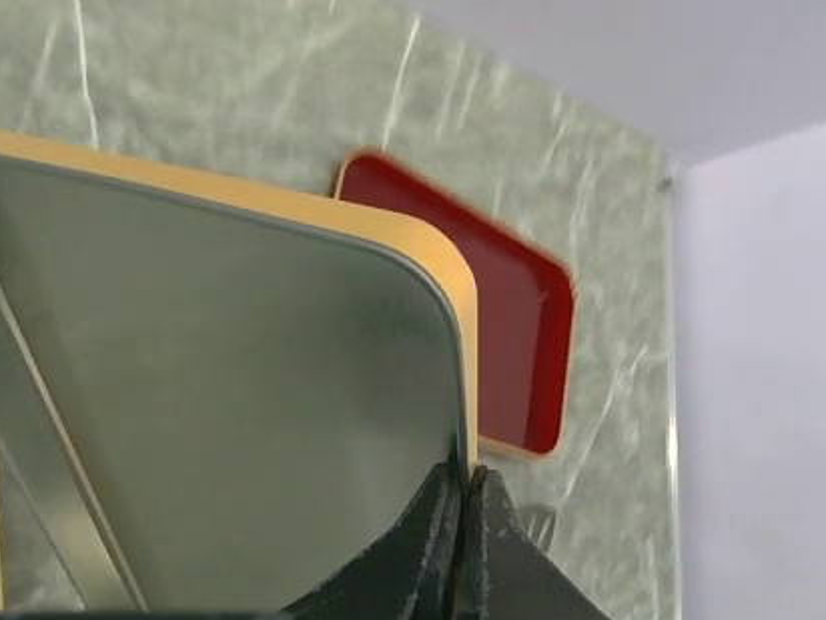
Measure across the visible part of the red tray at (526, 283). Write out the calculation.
True size: about 22.2 cm
Edge pixels: (415, 172), (562, 416)
Size in pixels = sqrt((562 - 415)^2 + (416 - 172)^2) = 285 px
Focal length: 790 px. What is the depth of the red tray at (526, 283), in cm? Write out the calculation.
Distance from the camera = focal length * true size / size in pixels = 790 * 22.2 / 285 = 61.5 cm
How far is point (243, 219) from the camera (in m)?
0.123
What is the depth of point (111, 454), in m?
0.183
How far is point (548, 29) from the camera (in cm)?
60.4
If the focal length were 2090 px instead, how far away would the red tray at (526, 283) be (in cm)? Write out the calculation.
Distance from the camera = focal length * true size / size in pixels = 2090 * 22.2 / 285 = 162.8 cm
